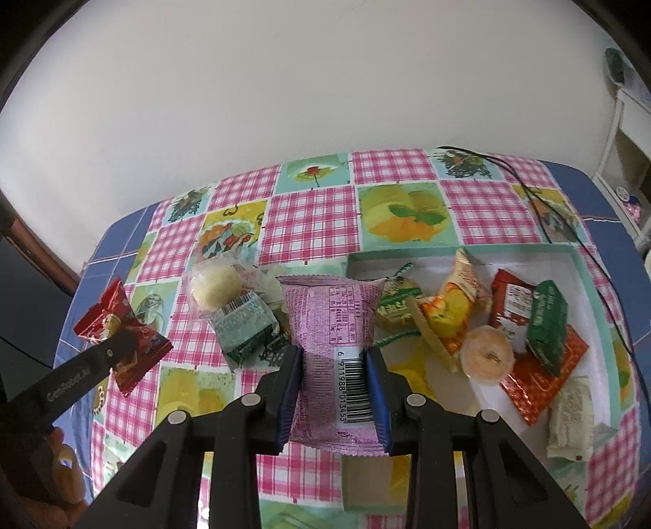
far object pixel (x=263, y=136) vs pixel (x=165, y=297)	Pixel (x=263, y=136).
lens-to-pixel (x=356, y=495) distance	0.149 m.
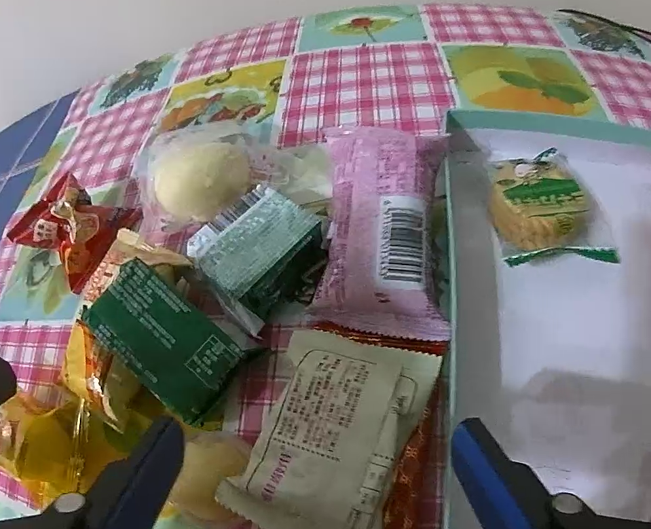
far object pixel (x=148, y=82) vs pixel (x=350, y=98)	Pixel (x=148, y=82).
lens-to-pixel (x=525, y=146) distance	0.209 m.
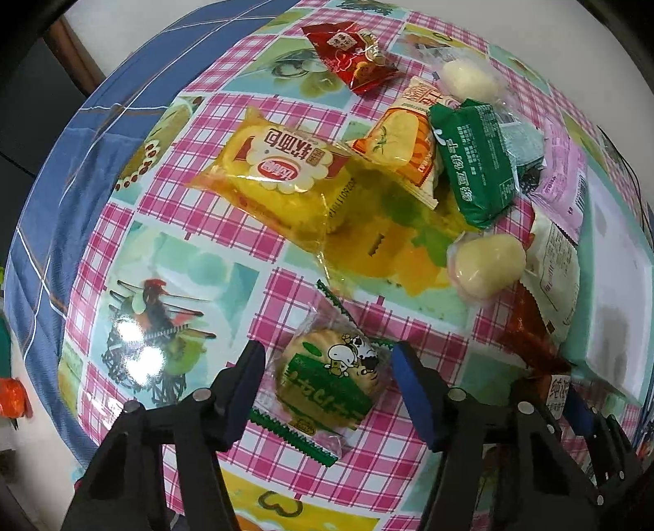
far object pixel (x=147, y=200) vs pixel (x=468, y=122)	Pixel (x=147, y=200).
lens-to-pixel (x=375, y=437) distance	0.112 m.
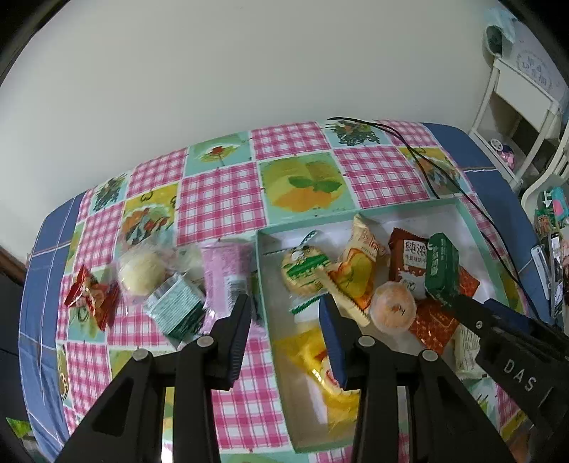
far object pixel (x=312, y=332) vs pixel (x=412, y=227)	Pixel (x=412, y=227).
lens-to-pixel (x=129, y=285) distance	0.196 m.
